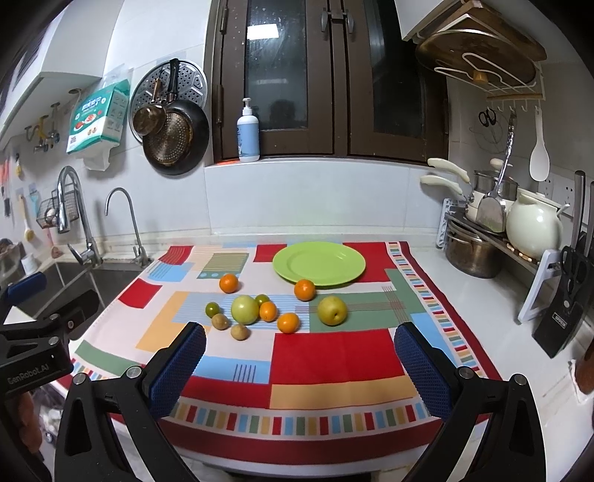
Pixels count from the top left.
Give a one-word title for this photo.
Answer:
Kitchen
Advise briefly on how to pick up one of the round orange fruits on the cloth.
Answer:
Grip gently around its sides.
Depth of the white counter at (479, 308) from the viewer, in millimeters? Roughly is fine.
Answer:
369 mm
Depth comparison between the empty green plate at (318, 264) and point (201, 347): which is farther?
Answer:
the empty green plate at (318, 264)
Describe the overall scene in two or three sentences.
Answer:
A kitchen counter is partly covered by a colourful patchwork-patterned cloth holding a green plate and a scattering of small fruits. A sink with two taps is on the left, and pots, utensils and a knife block are on the right. Dark gripper jaws show at the lower edge, and a dark-framed window is set in the white tiled wall behind.
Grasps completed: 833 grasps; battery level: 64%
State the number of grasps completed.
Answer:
833 grasps
